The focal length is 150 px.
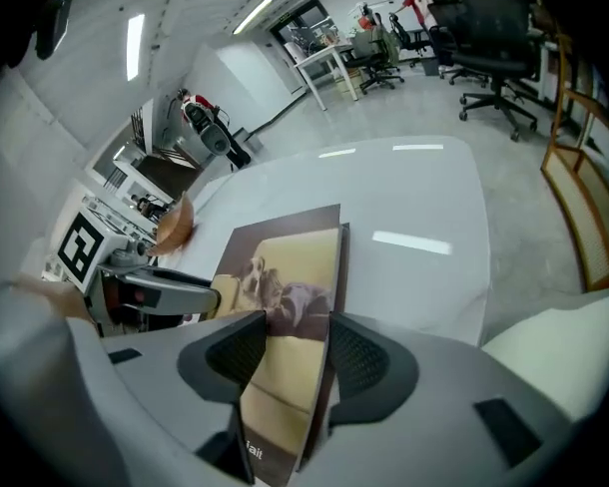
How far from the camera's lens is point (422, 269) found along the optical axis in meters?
0.10

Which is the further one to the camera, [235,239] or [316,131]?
[316,131]

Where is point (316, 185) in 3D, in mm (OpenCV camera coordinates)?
(19, -86, 215)

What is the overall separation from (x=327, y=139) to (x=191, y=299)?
156.5 centimetres

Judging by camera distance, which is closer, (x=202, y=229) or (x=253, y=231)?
(x=253, y=231)

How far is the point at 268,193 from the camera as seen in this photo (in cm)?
27.8

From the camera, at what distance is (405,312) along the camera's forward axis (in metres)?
0.10

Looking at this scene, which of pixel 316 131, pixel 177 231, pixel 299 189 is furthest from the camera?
pixel 316 131

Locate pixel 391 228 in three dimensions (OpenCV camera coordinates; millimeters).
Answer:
(83, -14, 132)

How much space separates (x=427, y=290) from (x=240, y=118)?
5.13 metres

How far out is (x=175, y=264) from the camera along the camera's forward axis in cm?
38.6

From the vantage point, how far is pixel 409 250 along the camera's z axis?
11.6 cm

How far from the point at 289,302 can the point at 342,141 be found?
4.526 ft

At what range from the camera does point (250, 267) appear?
0.16m

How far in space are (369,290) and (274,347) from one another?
0.09 metres

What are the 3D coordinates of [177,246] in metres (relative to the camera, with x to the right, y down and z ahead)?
(-0.390, 0.013, 0.380)

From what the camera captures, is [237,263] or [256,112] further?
[256,112]

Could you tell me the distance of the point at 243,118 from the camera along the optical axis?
3.28m

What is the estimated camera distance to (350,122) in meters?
1.22

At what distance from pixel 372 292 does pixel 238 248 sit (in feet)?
0.52

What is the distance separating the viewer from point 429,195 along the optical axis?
0.405 feet

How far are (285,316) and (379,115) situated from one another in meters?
1.69

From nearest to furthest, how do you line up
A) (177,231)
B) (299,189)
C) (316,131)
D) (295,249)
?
1. (295,249)
2. (299,189)
3. (177,231)
4. (316,131)
